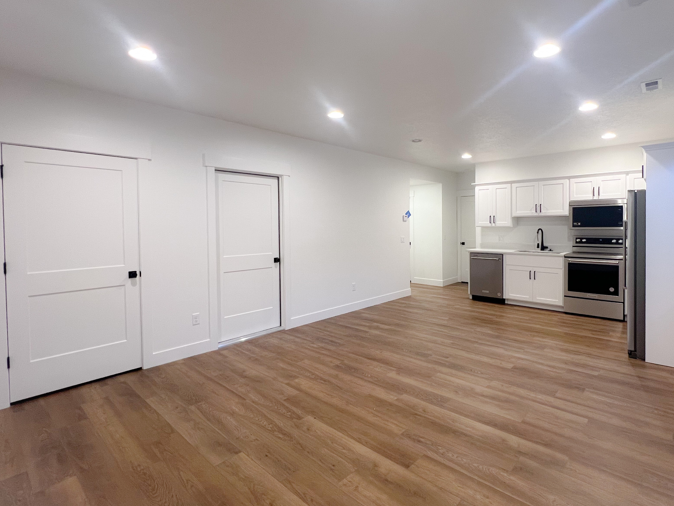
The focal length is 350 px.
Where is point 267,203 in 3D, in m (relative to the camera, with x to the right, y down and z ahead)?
(-0.88, -0.67, 4.73)

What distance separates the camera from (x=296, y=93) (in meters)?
3.21

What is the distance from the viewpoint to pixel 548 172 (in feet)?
18.7

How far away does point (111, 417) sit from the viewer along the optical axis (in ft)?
9.42

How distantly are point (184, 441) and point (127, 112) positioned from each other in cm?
296

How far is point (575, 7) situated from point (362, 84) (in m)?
1.62

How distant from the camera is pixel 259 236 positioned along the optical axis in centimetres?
468

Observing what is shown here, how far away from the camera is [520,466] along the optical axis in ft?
6.57

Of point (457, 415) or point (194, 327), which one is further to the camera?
point (194, 327)

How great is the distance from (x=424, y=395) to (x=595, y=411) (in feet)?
4.11

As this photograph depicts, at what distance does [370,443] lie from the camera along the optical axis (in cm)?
232

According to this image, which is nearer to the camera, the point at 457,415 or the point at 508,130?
the point at 457,415

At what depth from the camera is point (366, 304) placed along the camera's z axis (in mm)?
6068

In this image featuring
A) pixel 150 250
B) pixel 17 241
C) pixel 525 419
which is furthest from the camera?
pixel 150 250

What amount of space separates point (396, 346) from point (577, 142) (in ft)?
13.1

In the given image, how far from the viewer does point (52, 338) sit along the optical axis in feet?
10.9

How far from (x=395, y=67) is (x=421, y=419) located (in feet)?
8.58

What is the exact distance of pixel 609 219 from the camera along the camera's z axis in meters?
5.00

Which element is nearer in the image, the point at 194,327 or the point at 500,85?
the point at 500,85

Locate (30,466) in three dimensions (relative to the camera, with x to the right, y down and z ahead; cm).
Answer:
(-178, 124, 236)

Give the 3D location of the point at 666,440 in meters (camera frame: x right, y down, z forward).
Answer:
(2.12, 1.20, 2.13)

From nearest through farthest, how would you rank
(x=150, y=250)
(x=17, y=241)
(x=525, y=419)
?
(x=525, y=419), (x=17, y=241), (x=150, y=250)

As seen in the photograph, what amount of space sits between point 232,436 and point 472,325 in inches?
136
